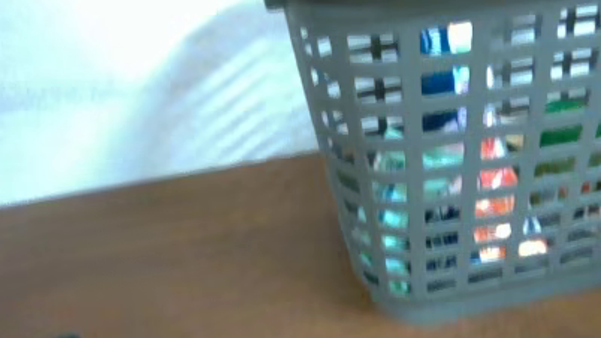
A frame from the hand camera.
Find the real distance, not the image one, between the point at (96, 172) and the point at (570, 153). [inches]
approximately 22.0 inches
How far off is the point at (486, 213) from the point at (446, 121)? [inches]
approximately 3.0 inches
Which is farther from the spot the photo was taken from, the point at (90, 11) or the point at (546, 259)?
the point at (90, 11)
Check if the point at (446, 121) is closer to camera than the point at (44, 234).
yes
